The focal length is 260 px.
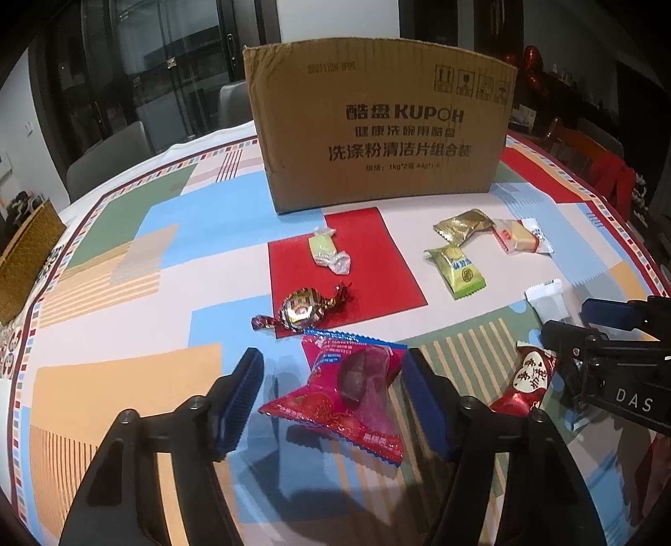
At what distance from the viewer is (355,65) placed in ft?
0.426

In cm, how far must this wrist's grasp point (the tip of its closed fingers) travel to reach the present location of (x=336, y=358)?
2.4

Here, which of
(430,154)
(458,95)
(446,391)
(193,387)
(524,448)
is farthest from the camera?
(430,154)

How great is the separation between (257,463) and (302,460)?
23 mm

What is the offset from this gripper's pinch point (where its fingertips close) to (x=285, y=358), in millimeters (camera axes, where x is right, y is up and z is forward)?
(-26, -6, 10)

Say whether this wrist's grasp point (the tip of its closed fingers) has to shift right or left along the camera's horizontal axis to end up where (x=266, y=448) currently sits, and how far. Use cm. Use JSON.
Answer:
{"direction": "left", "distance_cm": 3.3}

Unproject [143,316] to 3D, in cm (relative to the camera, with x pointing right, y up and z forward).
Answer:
(-15.0, -2.4, 16.4)

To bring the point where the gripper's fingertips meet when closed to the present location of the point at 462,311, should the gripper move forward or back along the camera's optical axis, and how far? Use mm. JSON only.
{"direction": "forward", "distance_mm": 20}

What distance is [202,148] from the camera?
1.404 ft

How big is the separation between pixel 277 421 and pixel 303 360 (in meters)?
0.037

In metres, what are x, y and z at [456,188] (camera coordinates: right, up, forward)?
(0.127, 0.099, 0.229)

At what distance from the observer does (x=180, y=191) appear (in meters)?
0.298

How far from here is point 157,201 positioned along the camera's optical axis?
29.3 cm

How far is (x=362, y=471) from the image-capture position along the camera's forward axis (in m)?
0.099

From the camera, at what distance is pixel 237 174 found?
301 millimetres

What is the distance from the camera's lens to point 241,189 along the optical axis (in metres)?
0.270

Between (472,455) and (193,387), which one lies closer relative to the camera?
(472,455)

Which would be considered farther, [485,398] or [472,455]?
[485,398]

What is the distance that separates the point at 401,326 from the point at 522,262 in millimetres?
128

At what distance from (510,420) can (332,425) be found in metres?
0.064

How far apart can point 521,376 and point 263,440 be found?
0.139 meters

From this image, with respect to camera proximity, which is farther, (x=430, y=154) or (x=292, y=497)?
(x=430, y=154)

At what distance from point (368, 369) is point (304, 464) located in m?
0.058

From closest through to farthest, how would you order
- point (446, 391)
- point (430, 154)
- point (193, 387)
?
point (446, 391)
point (193, 387)
point (430, 154)

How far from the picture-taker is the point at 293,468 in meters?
0.102

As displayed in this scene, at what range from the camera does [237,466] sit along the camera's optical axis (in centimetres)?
10.1

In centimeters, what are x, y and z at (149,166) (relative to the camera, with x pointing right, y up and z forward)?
(-41.1, 26.7, 42.8)
